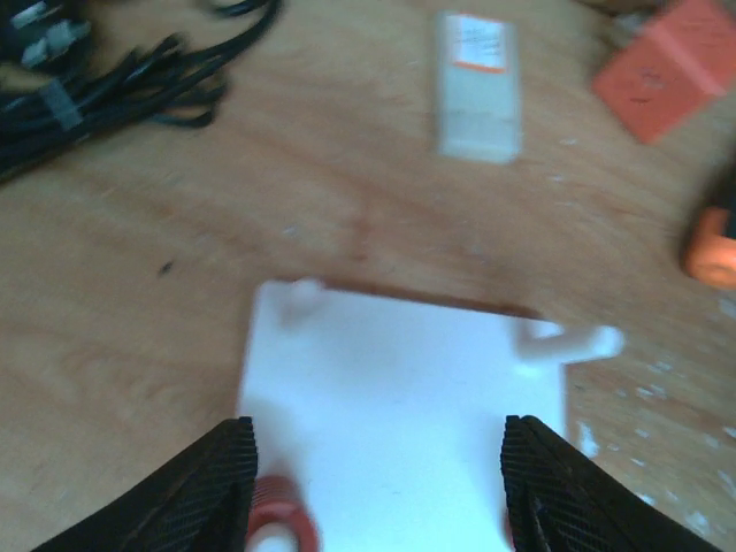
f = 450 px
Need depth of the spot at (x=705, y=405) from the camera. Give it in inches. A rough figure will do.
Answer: approx. 10 inches
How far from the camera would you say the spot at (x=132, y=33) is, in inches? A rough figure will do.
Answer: approx. 10 inches
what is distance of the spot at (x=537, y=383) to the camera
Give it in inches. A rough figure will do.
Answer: approx. 9 inches
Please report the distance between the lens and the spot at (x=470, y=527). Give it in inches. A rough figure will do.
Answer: approx. 8 inches
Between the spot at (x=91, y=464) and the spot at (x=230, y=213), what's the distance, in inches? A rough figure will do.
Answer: approx. 5 inches
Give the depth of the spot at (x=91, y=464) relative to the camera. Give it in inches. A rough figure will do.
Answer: approx. 7 inches
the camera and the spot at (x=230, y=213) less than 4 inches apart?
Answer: nope
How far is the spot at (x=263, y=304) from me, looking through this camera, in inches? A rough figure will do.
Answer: approx. 8 inches
